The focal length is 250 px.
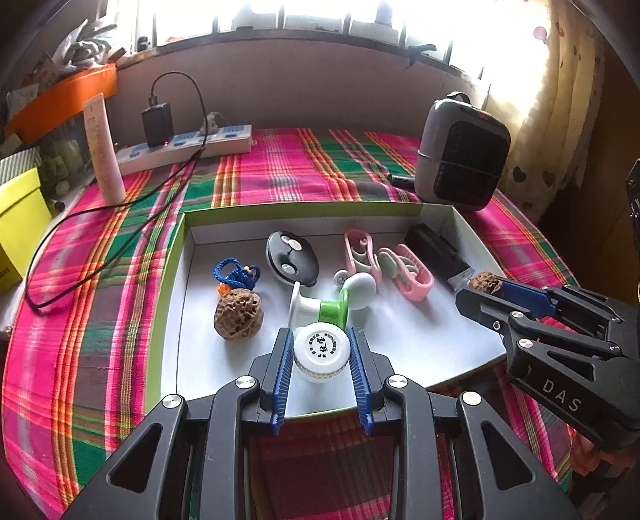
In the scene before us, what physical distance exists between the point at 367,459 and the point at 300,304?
9.6cm

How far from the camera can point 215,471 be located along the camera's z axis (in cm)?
4.0

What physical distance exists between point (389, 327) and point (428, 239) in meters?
0.086

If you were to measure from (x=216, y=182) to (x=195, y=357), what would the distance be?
8.20 inches

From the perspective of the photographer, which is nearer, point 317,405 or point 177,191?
point 317,405

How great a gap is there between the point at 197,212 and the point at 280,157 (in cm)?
19.6

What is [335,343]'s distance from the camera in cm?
10.9

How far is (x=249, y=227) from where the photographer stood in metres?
0.188

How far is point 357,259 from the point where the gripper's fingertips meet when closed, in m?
0.074

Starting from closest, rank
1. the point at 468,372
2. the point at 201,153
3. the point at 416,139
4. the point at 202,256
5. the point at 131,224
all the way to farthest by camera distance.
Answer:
1. the point at 468,372
2. the point at 202,256
3. the point at 131,224
4. the point at 201,153
5. the point at 416,139

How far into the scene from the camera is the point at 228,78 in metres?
0.365

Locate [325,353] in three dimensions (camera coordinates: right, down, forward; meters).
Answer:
(0.002, 0.037, 0.106)

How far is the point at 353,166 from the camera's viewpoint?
0.321 m

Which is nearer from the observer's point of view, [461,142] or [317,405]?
[317,405]

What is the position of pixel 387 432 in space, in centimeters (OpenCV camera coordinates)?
(2.2, 5.2, 6.5)

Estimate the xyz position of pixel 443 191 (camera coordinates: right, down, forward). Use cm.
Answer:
(14.1, -9.3, 24.8)

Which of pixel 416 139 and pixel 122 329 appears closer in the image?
pixel 122 329

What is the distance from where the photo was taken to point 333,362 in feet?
0.341

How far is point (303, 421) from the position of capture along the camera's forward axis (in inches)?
4.57

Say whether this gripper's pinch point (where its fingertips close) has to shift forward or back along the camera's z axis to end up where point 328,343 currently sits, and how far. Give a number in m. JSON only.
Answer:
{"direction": "back", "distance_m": 0.021}

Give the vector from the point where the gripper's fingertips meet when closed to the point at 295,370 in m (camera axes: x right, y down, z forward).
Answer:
(-0.014, 0.022, 0.004)

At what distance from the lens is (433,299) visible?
179 millimetres

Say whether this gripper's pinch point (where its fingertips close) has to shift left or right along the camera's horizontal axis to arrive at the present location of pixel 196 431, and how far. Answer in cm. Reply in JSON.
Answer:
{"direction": "left", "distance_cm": 4.1}

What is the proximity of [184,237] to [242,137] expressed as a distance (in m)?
0.222

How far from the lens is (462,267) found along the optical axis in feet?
0.576

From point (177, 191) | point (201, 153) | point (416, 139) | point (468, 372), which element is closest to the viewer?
point (468, 372)

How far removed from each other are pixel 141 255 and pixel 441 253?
0.846 ft
